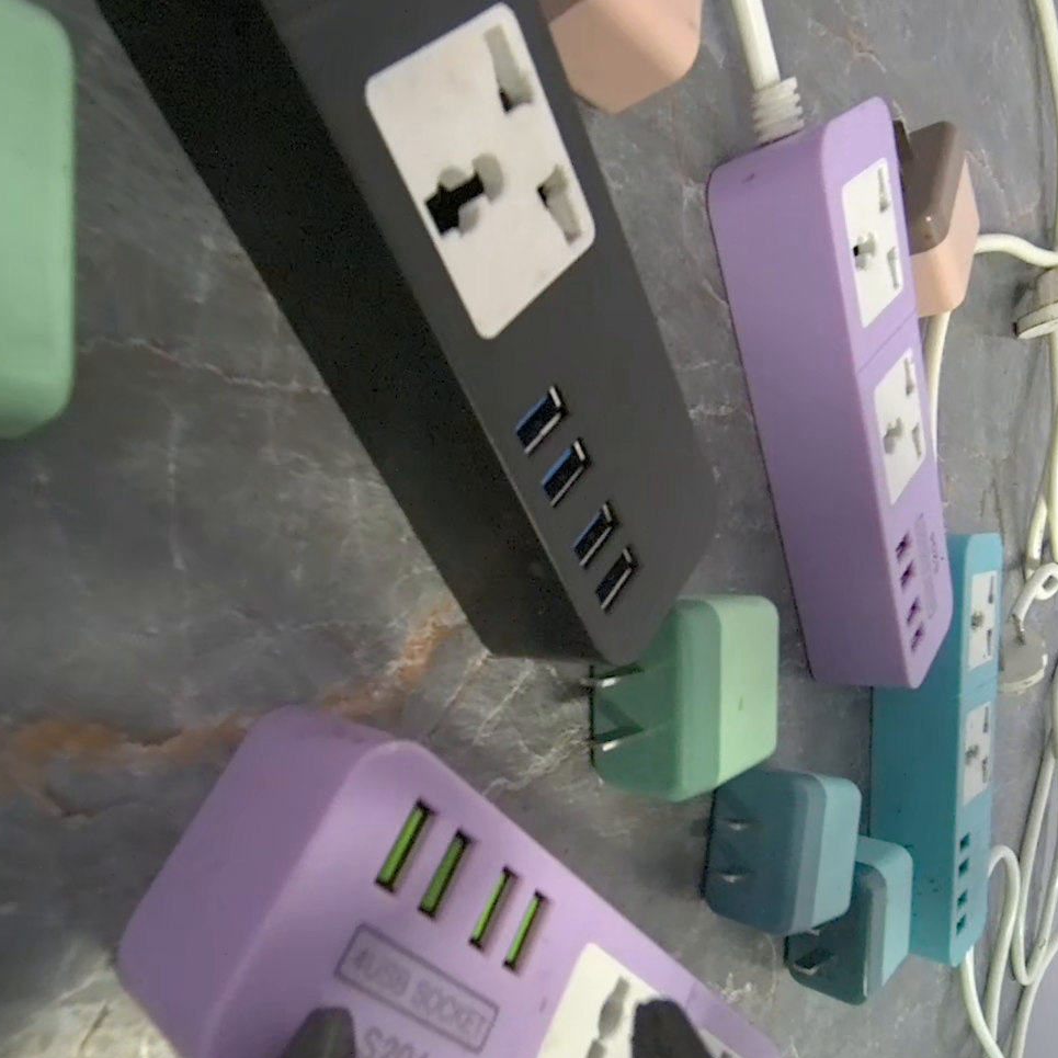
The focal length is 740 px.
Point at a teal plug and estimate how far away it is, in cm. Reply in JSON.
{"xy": [680, 710], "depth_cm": 16.1}
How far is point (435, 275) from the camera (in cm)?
10.4
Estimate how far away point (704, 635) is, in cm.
16.2
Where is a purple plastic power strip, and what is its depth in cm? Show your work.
Location: (863, 542)
Edges: (795, 134), (882, 685)
Span in the image = √((882 − 795)² + (685 − 134)²) = 558 px
Real span ≈ 15.1 cm
Distance from the camera = focal length × real span ÷ span in the image = 740 × 15.1 ÷ 558 = 20.0 cm
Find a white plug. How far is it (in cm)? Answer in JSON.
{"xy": [461, 107], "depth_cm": 10.5}
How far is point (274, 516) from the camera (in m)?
0.12
